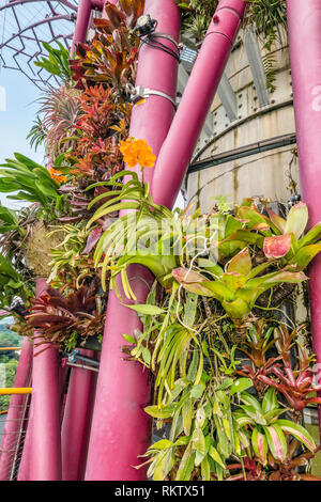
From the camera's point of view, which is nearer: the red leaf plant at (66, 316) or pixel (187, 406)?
Pixel (187, 406).

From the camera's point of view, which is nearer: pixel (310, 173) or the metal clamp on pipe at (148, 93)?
Pixel (310, 173).

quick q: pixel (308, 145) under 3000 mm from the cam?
Yes.

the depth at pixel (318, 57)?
162.0 cm.

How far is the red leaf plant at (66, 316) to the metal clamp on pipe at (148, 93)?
138.3 cm.

